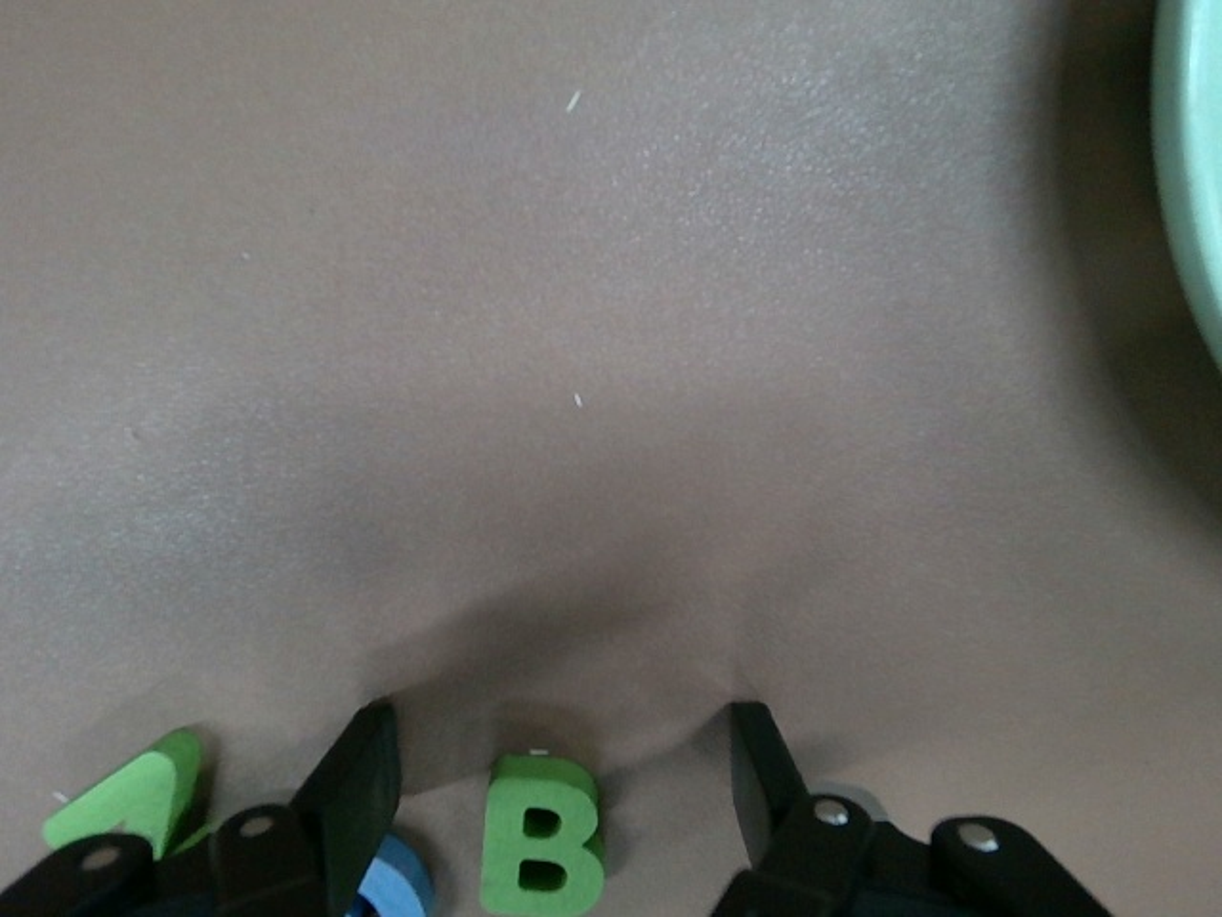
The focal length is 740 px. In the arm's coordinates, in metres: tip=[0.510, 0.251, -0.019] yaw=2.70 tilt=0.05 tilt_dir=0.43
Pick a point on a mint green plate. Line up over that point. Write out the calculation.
Mint green plate: pixel (1180, 201)
Where the gripper would land: (566, 730)
Error right in the image: about 0.096 m
Error up in the image: about 0.104 m
Image right, in the arm's axes = (cos(yaw), sin(yaw)) = (cos(2.70), sin(2.70)) = (-0.904, 0.427)
Image up, in the arm's axes = (-sin(yaw), cos(yaw)) = (-0.427, -0.904)
Move = error right * image right + error up * image up = 0.096 * (-0.904, 0.427) + 0.104 * (-0.427, -0.904) = (-0.131, -0.053) m
New position = tip + move = (0.510, 0.251) + (-0.131, -0.053) = (0.379, 0.198) m
Distance to move = sqrt((-0.131)^2 + (-0.053)^2) = 0.141 m
Already lined up (within 0.02 m)? 0.141 >= 0.02, so no
